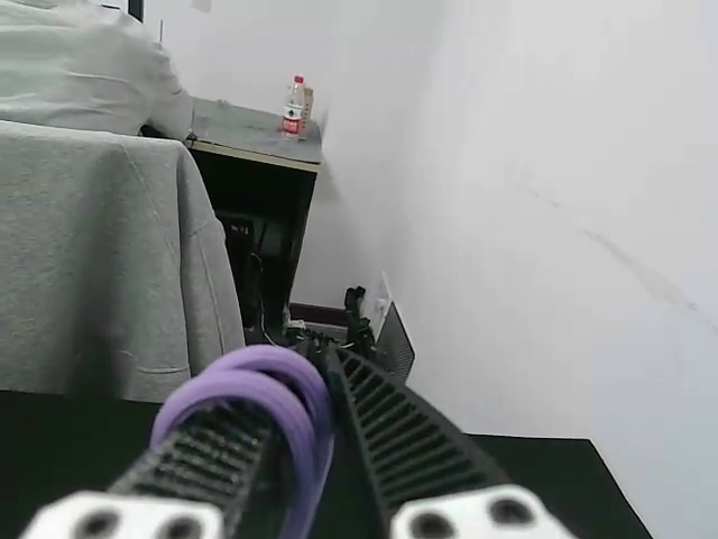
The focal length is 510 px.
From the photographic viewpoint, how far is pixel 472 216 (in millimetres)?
1122

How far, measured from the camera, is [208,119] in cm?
172.2

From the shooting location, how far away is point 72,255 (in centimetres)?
62.2

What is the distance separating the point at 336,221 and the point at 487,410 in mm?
1019

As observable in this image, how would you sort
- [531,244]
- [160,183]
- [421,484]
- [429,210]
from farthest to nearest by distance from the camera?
[429,210]
[531,244]
[160,183]
[421,484]

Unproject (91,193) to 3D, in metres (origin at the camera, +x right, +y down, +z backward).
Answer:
(-0.310, -0.084, -0.606)

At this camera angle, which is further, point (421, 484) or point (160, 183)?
point (160, 183)

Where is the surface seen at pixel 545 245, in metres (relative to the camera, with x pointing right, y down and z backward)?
(0.324, -0.032, -0.851)

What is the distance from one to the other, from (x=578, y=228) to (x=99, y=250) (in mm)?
681

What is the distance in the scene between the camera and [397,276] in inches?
60.55

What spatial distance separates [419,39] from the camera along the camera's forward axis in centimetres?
154.3

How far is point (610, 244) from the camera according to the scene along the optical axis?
0.71 m

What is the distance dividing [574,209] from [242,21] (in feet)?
4.64

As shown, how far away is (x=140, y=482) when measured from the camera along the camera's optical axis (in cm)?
8.3

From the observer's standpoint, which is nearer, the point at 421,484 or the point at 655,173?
the point at 421,484

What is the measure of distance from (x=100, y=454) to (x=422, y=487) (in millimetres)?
508

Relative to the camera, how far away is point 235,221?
173.4 cm

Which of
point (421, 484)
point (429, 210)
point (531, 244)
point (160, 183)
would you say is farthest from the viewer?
point (429, 210)

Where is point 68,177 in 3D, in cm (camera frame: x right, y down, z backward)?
(-32.5, -9.9, -58.6)

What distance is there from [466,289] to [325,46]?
1125 mm

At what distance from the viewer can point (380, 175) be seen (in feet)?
5.68

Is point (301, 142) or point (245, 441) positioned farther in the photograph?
point (301, 142)

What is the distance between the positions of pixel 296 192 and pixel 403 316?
0.60m
